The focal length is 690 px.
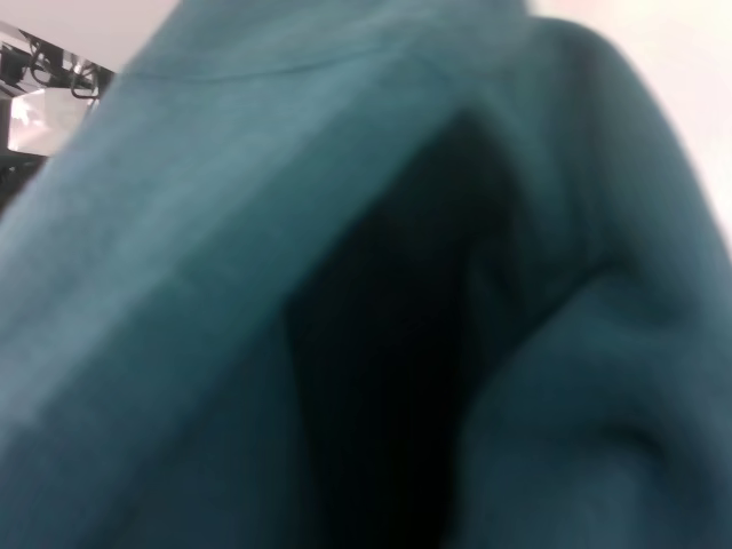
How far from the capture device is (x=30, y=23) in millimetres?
584

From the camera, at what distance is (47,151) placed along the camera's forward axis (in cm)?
154.7

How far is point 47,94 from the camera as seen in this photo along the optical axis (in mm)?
1577

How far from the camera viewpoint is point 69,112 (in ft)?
5.107

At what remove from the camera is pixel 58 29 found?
595 millimetres

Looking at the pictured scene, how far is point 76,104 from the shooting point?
1559 millimetres

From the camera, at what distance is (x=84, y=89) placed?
1.502 m
